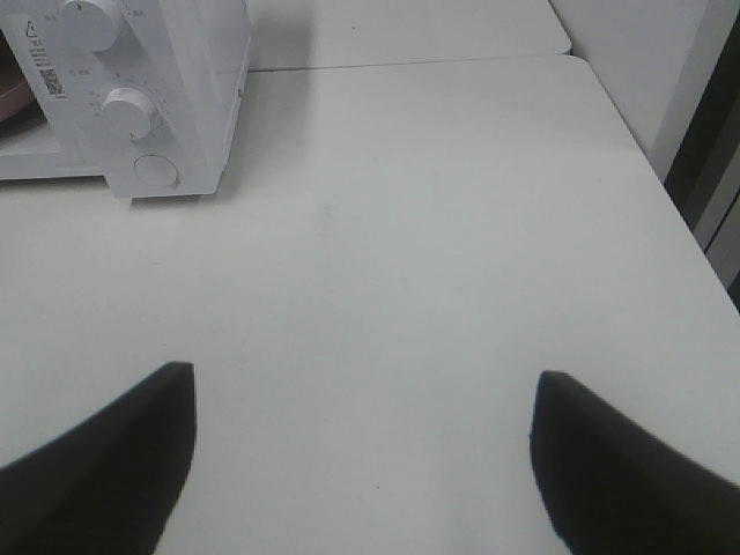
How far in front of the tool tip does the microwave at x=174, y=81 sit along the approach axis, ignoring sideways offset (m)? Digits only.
0.362

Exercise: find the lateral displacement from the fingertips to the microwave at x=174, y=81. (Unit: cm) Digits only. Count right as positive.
-14.2

